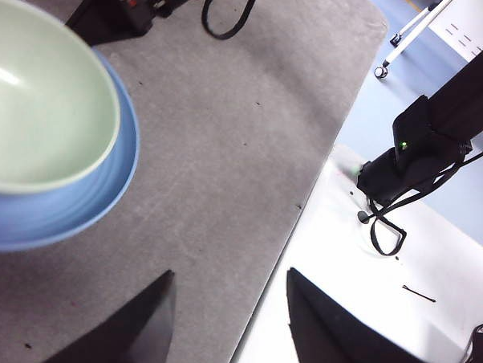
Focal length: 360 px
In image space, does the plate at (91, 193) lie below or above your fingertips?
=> The plate at (91, 193) appears above the fingertips in the photo.
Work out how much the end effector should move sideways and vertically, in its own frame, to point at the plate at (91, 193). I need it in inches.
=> To center the plate at (91, 193) on the tool axis, the gripper moves 4.8 inches left and 1.5 inches down.
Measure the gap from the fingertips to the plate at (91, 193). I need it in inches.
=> Measured from the fingertips, the plate at (91, 193) is 8.9 inches away.
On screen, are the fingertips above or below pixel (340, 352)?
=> In the photo, the fingertips are above pixel (340, 352).
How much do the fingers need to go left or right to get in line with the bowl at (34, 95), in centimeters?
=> The sideways correction needed to align the end effector with the bowl at (34, 95) is 15.6 centimeters left.
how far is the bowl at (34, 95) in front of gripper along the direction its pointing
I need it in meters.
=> The axial distance from the jaws to the bowl at (34, 95) is 0.191 meters.
